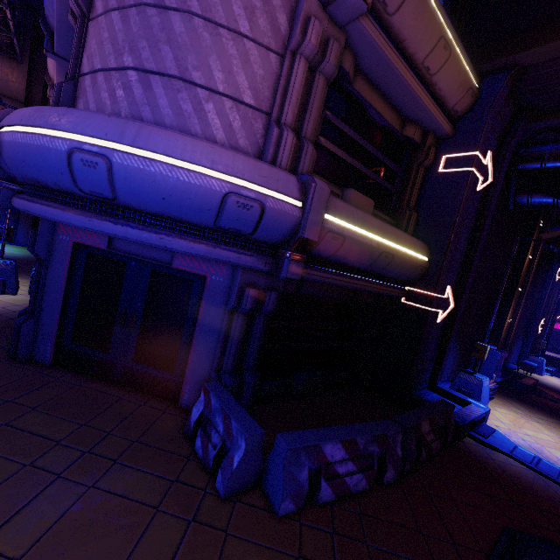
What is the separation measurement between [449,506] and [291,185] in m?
5.87

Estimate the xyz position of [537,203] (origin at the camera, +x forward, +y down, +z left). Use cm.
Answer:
(1018, -278, -937)

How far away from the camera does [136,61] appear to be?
179 inches

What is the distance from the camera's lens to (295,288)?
244 inches

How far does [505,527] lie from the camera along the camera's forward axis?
4.45 metres

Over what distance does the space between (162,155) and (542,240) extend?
1064 cm

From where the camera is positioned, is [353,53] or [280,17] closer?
[280,17]

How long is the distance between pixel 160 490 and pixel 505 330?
15894mm

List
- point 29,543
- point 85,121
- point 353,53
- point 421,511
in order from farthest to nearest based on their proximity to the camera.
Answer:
point 353,53 > point 421,511 > point 85,121 > point 29,543

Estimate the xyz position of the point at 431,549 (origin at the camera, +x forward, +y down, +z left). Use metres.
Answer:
(3.77, 3.63, -2.04)

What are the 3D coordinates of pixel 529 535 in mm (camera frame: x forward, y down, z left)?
(4371, 3995, -3900)

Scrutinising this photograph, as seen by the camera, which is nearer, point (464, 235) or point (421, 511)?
point (421, 511)

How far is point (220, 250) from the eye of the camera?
441 cm

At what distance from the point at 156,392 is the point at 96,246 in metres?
3.11

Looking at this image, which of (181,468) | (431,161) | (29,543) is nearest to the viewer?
(29,543)

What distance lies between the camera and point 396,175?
8062 millimetres

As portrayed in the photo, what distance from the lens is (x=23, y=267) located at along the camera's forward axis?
12.8 m

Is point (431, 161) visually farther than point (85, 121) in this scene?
Yes

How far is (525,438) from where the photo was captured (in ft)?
25.9

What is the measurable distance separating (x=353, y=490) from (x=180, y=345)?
3854 mm

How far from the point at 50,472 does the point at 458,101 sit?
35.9 ft

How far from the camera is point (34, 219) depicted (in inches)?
750

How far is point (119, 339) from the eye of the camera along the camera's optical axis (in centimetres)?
562
